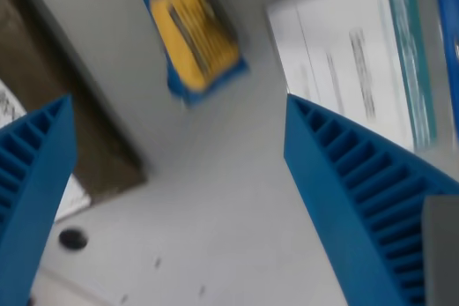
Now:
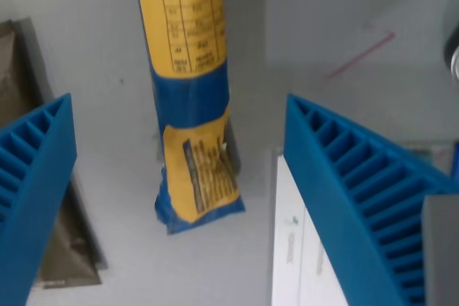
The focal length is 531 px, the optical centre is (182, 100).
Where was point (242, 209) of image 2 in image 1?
[247, 68]
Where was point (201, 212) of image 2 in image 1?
[207, 74]
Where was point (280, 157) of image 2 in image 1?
[272, 16]
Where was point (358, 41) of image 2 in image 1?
out of view
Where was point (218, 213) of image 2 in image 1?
[225, 74]
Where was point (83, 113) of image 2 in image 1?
[83, 24]
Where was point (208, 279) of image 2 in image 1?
[245, 153]
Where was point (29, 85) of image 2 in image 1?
[29, 11]
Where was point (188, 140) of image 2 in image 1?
[172, 7]
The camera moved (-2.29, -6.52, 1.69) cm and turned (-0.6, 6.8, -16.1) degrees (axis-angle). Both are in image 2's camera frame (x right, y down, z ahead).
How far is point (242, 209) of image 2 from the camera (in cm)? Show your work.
Same point in image 1: (247, 68)
Lens distortion: small
Without the rotation = (247, 68) rotated by (0.6, -6.8, 16.1) degrees = (192, 73)
Shift in y = 73 - 209 = -136 px
Pixels from centre = 73 - 100 = -27 px
Depth = (focal length × move down - pixels from centre × move ahead) / shift = (531 × (-6.52) - (-27) × 1.69) / (-136) = (-3462.12 - (-45.63)) / (-136) = -3416.49 / (-136) = 25.1 cm
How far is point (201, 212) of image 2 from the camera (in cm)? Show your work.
Same point in image 1: (207, 74)
Lens distortion: small
Without the rotation = (207, 74) rotated by (0.6, -6.8, 16.1) degrees = (152, 68)
Shift in y = 68 - 212 = -144 px
Pixels from centre = 68 - 100 = -32 px
Depth = (focal length × move down - pixels from centre × move ahead) / shift = (531 × (-6.52) - (-32) × 1.69) / (-144) = (-3462.12 - (-54.08)) / (-144) = -3408.04 / (-144) = 23.7 cm
